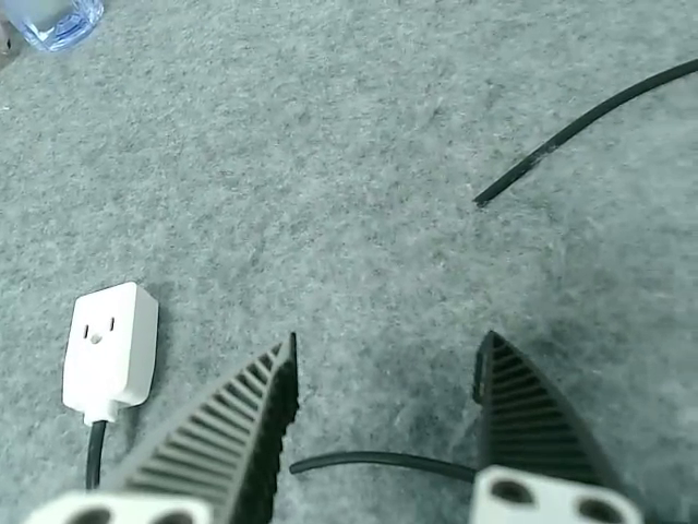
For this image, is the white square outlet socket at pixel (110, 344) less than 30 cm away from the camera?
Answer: Yes.
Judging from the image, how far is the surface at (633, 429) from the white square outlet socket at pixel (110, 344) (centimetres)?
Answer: 17.1 cm.
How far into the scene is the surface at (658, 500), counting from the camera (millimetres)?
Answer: 135 mm.
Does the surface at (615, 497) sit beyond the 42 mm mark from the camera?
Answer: Yes.
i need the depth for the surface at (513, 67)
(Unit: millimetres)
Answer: 210 mm.
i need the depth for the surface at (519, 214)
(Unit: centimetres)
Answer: 18.1 cm.
